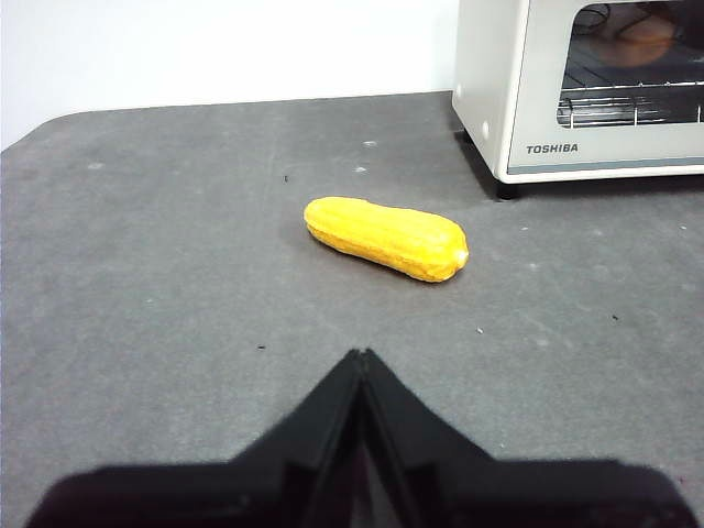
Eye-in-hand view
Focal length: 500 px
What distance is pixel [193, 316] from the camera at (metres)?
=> 0.328 metres
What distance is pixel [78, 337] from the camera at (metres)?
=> 0.316 metres
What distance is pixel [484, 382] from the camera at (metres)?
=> 0.271 metres
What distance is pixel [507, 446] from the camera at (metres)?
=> 0.237 metres
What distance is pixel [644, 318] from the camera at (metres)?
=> 0.307 metres
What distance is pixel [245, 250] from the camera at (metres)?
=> 0.394 metres
